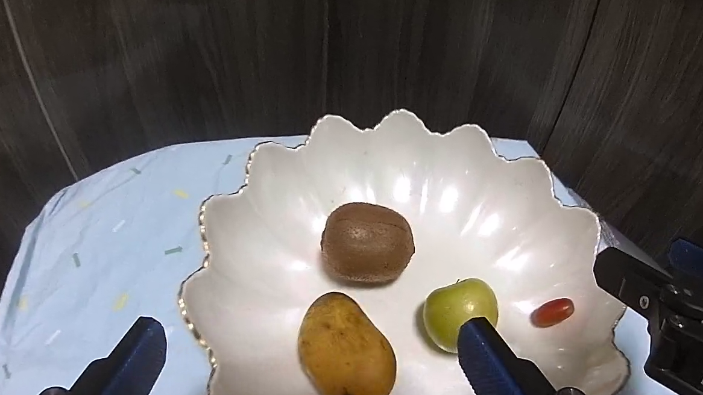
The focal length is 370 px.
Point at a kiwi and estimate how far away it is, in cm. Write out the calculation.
Location: (368, 242)
Opposite edges: (321, 241), (414, 248)
Size in pixels = √((414 - 321)² + (248 - 241)²) = 93 px
Physical size ≈ 6.2 cm
Depth = focal length × physical size / size in pixels = 370 × 6.2 / 93 = 24.7 cm
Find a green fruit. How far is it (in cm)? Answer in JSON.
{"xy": [461, 304], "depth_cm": 19.6}
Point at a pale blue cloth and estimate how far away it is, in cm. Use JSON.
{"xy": [99, 265], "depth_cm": 26.6}
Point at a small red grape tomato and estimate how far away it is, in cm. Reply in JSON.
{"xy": [553, 312], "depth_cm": 21.3}
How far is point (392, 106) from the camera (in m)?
0.548
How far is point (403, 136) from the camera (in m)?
0.291
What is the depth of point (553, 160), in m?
0.384
